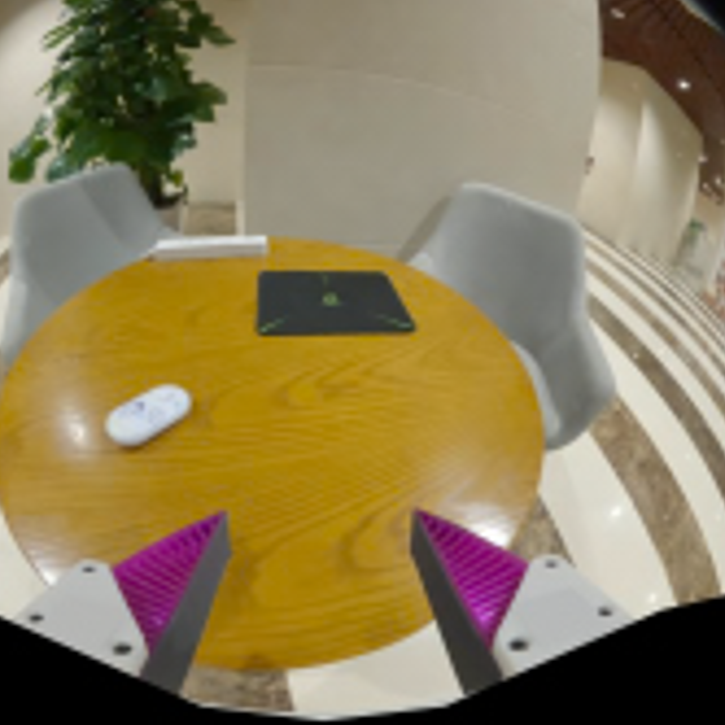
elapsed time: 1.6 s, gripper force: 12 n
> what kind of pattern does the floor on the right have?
it has alternating cream and brown stripes.
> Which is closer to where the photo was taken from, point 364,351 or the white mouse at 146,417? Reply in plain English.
The white mouse at 146,417 is nearer the lens.
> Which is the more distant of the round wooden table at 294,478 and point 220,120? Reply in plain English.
Looks like point 220,120.
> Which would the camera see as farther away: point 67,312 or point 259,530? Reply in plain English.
Point 67,312, I'd say.
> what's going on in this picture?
a gripper with two jaws is reaching over a round wooden table that has a dark mat, a white rounded object and a long white item on it, with grey chairs and a leafy plant behind.
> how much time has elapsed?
1.6 s have elapsed.
